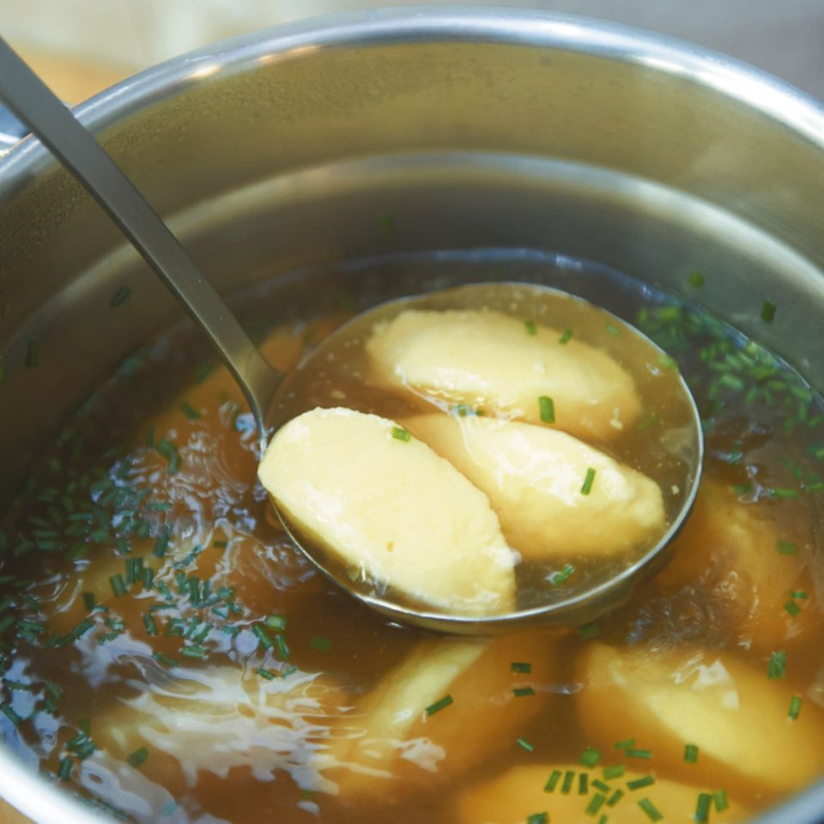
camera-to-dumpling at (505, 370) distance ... 11.6 inches
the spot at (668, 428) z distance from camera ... 11.7 inches
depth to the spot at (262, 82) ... 11.7 inches
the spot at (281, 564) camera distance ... 11.5 inches
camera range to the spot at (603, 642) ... 11.0 inches
